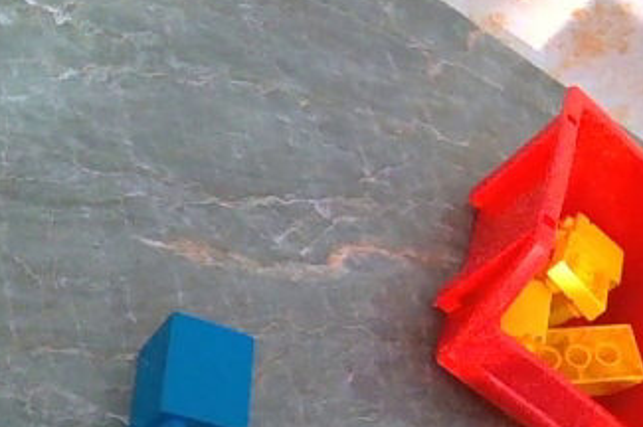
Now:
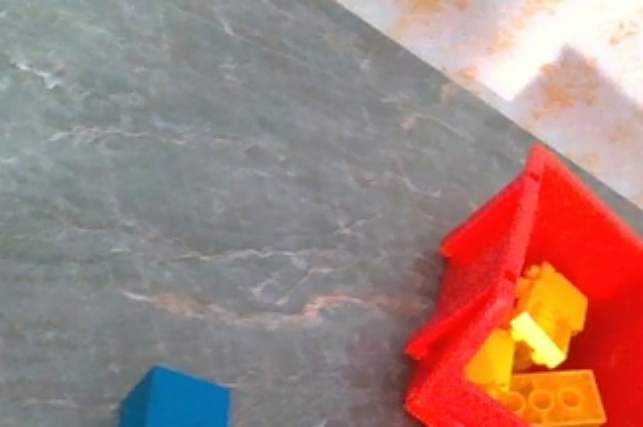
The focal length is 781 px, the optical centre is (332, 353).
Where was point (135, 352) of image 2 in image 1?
[152, 301]
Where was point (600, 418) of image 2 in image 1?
[640, 374]
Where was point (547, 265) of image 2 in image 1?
[581, 217]
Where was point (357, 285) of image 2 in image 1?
[383, 236]
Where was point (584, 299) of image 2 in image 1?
[621, 251]
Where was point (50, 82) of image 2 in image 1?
[59, 18]
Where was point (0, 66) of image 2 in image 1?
out of view
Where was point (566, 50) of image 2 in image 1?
out of view
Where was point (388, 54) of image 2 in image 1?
out of view
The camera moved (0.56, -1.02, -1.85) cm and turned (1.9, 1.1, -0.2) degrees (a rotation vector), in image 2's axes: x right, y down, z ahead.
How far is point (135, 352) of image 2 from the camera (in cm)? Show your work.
Match in image 1: (152, 301)
Lens distortion: small
With the camera's turn undone = (152, 301) rotated by (-1.9, -1.1, 0.2) degrees = (137, 326)
Shift in y = 326 - 352 = -26 px
Pixels from centre = 326 - 353 = -27 px
Depth = (focal length * move down - pixels from centre * move ahead) / shift = (781 * (-1.02) - (-27) * (-1.85)) / (-26) = (-796.62 - 49.95) / (-26) = -846.57 / (-26) = 32.6 cm
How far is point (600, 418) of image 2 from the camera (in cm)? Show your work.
Match in image 1: (640, 374)
Lens distortion: small
With the camera's turn undone = (640, 374) rotated by (-1.9, -1.1, 0.2) degrees = (623, 401)
Shift in x = 623 - 600 = 23 px
Pixels from centre = 623 - 332 = 291 px
Depth = (focal length * move right - pixels from centre * move ahead) / shift = (781 * 0.56 - 291 * (-1.85)) / 23 = (437.36 - (-538.35)) / 23 = 975.71 / 23 = 42.4 cm
